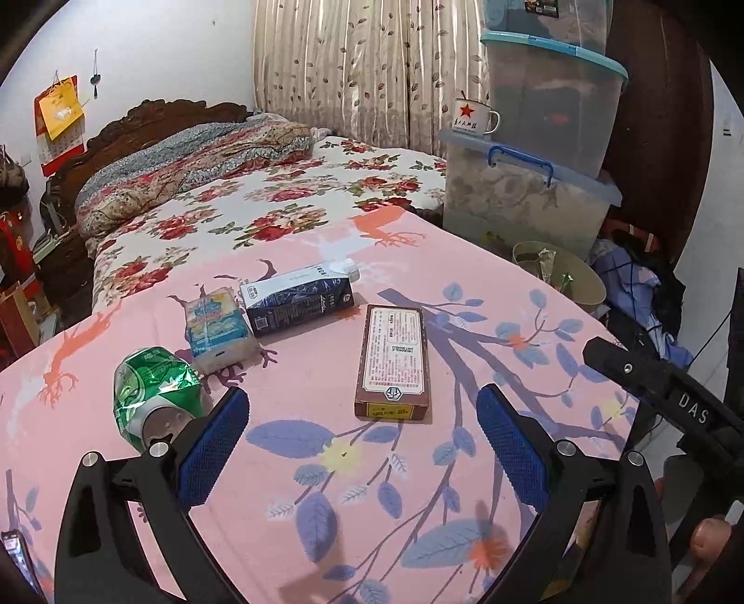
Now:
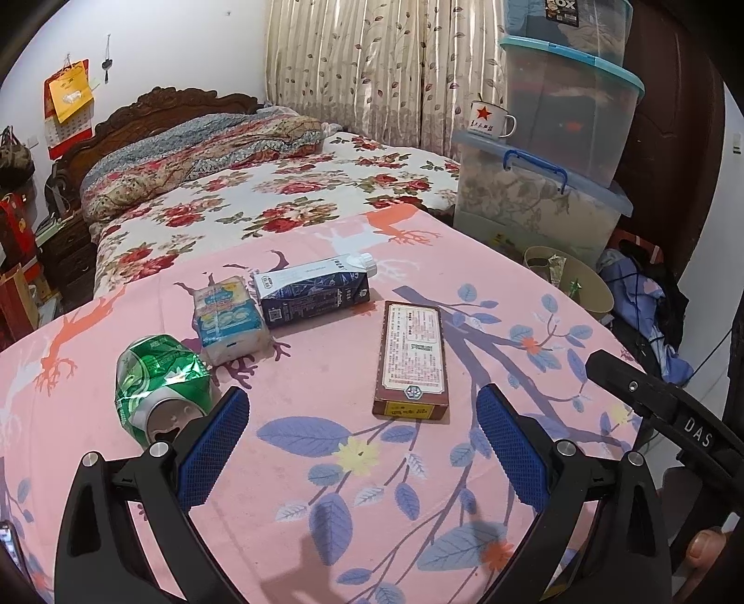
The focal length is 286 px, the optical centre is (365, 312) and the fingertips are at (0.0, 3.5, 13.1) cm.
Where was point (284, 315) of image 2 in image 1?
[270, 323]
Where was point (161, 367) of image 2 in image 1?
[155, 378]
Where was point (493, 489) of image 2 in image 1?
[478, 487]
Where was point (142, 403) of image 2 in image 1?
[138, 412]
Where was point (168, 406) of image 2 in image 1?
[161, 414]
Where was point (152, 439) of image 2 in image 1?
[147, 444]
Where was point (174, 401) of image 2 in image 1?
[166, 408]
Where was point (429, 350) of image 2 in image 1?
[410, 352]
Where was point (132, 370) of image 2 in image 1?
[128, 381]
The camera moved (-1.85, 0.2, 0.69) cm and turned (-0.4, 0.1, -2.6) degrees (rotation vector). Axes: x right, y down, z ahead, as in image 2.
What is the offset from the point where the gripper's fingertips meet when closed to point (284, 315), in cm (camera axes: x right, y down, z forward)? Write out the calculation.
In image 1: (270, 323)
Lens distortion: too large to triangulate
Estimated depth: about 28.2 cm
Right of the camera: about -8.2 cm
Down from the camera: about 0.3 cm
From the fingertips = (right, down, depth) - fingertips = (-8.2, 0.3, 28.2) - (0.0, 3.5, 13.1) = (-8.2, -3.2, 15.1) cm
Would closing now pinch that exact spot? no
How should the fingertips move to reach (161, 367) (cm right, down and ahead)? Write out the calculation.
In image 1: (155, 378)
Lens distortion: too large to triangulate
Estimated depth: about 19.3 cm
Right of the camera: about -17.2 cm
Down from the camera: about 4.7 cm
From the fingertips = (right, down, depth) - fingertips = (-17.2, 4.7, 19.3) - (0.0, 3.5, 13.1) = (-17.2, 1.2, 6.2) cm
Would closing now pinch that exact spot? no
